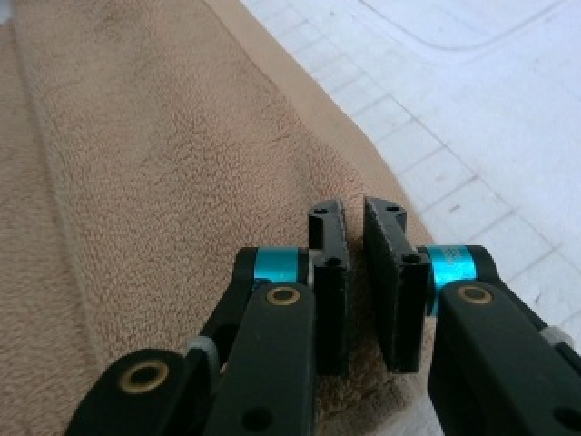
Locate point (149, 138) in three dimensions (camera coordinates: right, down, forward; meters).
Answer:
(-0.066, -0.037, 0.189)

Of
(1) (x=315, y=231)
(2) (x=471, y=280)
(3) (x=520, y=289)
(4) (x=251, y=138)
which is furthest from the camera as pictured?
(4) (x=251, y=138)

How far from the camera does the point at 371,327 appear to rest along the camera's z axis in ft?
0.364

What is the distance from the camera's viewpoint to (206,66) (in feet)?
0.667

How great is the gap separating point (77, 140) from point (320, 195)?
132mm

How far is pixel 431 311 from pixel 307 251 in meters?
0.030

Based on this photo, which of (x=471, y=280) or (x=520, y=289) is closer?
(x=471, y=280)

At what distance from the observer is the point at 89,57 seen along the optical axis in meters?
0.234

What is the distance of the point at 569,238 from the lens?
0.445 ft

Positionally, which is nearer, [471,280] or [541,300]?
[471,280]

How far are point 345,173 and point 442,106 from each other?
0.213 ft

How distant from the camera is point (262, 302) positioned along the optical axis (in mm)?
70

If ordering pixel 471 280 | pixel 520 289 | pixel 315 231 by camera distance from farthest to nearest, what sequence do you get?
pixel 520 289 → pixel 315 231 → pixel 471 280

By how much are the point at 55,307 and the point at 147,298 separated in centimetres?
5.2

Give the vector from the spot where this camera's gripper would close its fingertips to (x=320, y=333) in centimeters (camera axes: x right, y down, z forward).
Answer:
(-0.8, 1.6, -2.7)

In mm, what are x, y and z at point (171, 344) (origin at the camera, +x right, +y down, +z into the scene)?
(-37, 39, 125)

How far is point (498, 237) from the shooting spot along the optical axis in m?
0.142

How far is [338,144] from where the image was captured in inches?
6.45

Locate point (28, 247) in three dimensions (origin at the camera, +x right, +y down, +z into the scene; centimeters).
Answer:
(-11.9, 1.4, 18.4)

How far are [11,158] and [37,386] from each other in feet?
0.420

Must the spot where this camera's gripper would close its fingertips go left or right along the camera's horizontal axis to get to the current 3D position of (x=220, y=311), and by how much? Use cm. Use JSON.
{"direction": "left", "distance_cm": 2.8}

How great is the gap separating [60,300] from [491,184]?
0.595ft

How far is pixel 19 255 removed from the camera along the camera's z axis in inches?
7.23

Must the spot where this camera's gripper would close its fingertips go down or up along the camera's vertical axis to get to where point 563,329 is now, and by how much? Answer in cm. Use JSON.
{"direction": "down", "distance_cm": 2.8}

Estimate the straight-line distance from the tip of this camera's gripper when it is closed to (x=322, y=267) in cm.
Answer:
3.0

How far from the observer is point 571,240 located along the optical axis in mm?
135
